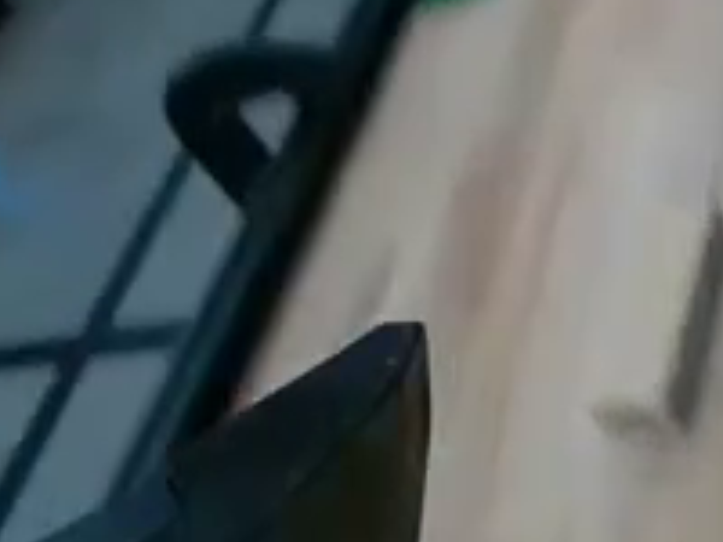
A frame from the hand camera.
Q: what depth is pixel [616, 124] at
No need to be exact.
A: about 17 inches
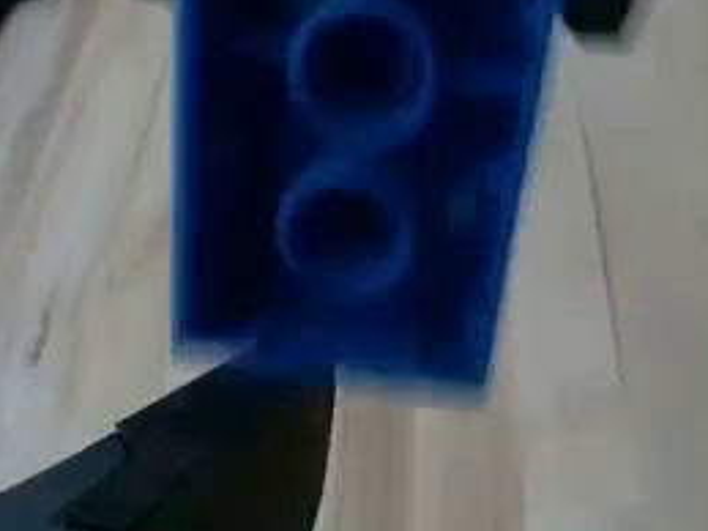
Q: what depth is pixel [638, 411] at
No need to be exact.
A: about 13 inches
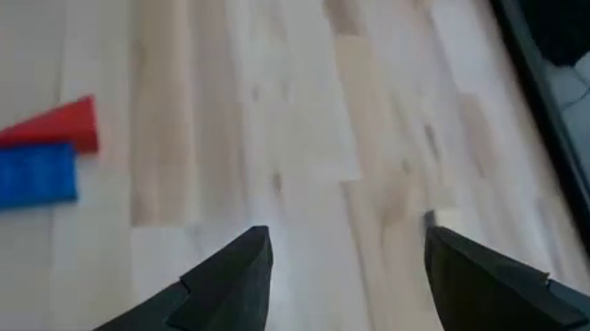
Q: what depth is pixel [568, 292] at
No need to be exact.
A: about 3 inches
